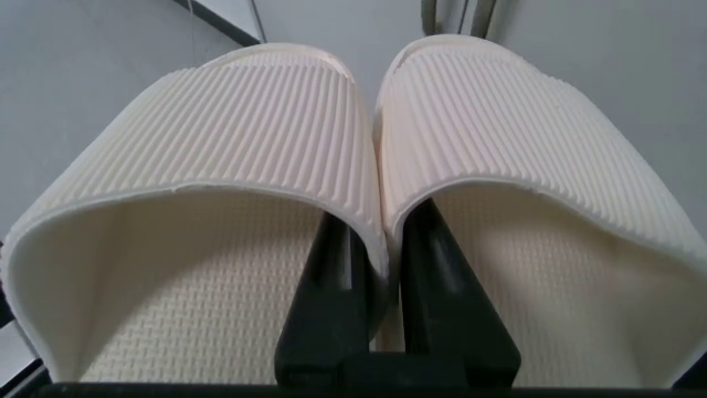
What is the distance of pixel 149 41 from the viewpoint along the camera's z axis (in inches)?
49.09

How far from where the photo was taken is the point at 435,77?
0.140 meters

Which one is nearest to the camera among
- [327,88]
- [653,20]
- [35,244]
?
[35,244]

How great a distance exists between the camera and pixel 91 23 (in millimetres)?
1313

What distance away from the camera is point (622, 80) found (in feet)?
0.744

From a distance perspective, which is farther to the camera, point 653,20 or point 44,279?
point 653,20

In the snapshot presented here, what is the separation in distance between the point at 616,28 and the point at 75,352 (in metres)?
0.300

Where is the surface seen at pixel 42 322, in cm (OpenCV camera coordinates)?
(-8.8, 3.6, 10.3)

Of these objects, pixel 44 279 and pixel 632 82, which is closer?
pixel 44 279

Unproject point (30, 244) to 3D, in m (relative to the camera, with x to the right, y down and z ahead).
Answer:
(-0.085, 0.013, 0.095)

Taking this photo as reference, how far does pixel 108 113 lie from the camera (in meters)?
1.140

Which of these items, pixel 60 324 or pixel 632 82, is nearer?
pixel 60 324

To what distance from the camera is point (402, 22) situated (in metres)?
0.316

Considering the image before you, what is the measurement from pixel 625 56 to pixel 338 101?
199 millimetres

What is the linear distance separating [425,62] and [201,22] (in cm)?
134.4

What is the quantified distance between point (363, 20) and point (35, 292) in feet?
1.083

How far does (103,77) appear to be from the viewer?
3.949ft

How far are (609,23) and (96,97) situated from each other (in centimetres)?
139.4

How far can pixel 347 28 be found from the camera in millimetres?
369

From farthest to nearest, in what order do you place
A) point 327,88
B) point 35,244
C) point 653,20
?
point 653,20
point 327,88
point 35,244

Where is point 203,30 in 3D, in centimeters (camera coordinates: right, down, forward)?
(-50.4, -57.4, 123.4)

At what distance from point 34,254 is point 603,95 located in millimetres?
306

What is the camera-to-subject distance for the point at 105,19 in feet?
4.308
